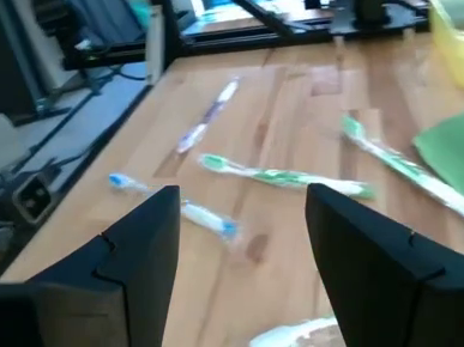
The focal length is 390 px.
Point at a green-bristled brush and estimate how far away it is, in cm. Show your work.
Location: (283, 178)
Edge pixels: (199, 161), (373, 194)
Apparent size = sqrt((373 - 199)**2 + (194 - 161)**2) = 177 px
True size ~ 19.3 cm
Depth = focal length * true size / apparent size = 390 * 19.3 / 177 = 42.5 cm
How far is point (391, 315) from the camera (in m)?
0.07
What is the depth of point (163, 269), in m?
0.08
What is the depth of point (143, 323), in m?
0.07
